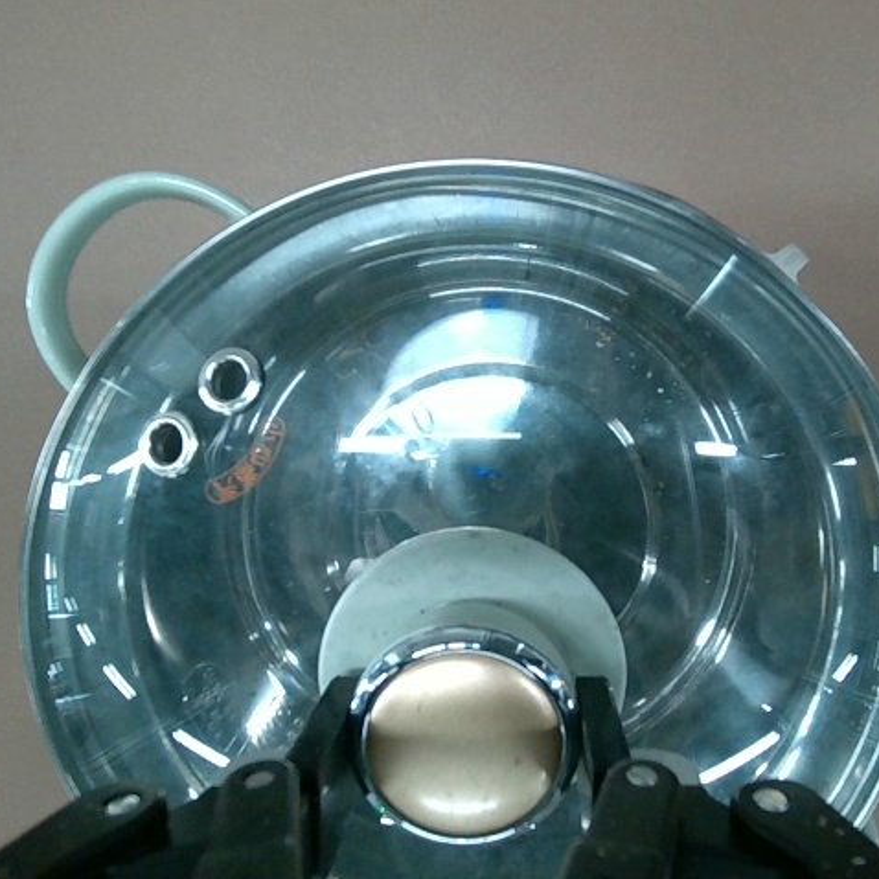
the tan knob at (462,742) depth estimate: 131 millimeters
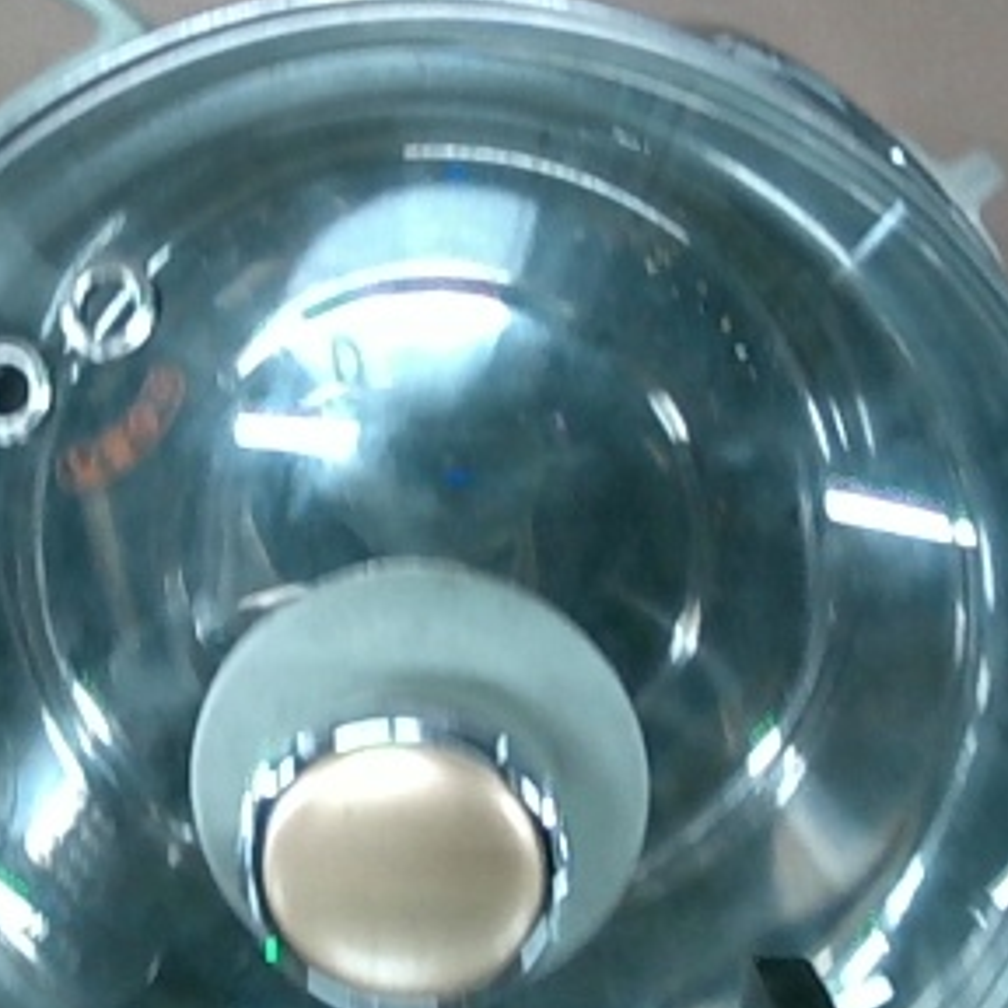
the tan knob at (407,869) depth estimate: 179 millimeters
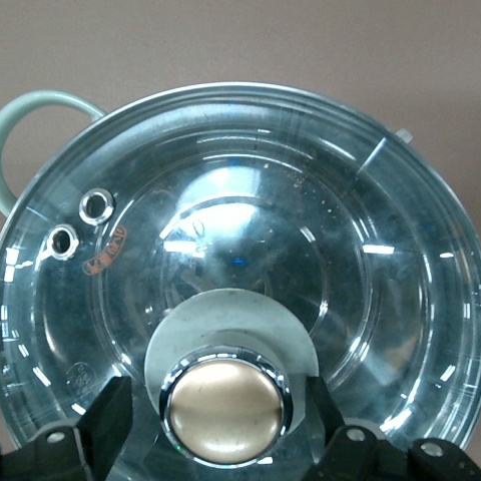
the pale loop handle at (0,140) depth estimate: 191 millimeters
